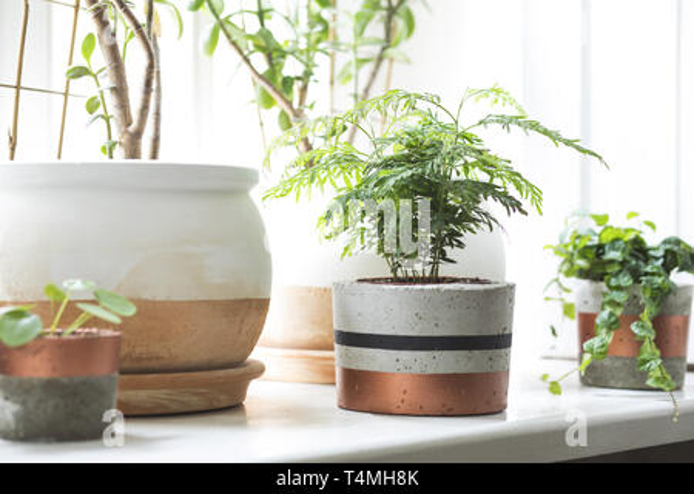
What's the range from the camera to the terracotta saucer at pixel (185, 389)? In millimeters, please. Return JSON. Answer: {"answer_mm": 1086}
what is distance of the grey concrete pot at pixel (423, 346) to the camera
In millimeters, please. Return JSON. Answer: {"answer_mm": 1074}
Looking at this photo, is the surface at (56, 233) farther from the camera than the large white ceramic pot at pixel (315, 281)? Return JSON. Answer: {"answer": false}
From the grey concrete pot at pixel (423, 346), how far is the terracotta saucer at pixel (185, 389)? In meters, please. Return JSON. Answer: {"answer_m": 0.179}
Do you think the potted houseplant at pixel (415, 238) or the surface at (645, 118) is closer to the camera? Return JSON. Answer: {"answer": "potted houseplant at pixel (415, 238)"}
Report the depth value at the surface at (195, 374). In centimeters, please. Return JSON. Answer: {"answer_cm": 109.0}
